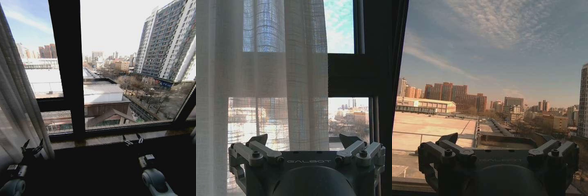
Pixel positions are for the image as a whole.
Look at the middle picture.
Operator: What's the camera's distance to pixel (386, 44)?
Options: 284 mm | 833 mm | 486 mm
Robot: 486 mm
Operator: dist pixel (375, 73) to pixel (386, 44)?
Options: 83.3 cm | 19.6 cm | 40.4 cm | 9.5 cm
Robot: 9.5 cm
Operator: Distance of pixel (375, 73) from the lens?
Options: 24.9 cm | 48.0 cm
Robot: 48.0 cm
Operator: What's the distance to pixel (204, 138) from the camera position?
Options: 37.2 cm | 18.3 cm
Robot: 37.2 cm
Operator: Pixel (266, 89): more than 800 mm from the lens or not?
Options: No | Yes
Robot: No
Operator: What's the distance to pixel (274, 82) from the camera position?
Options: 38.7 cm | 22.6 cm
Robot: 38.7 cm
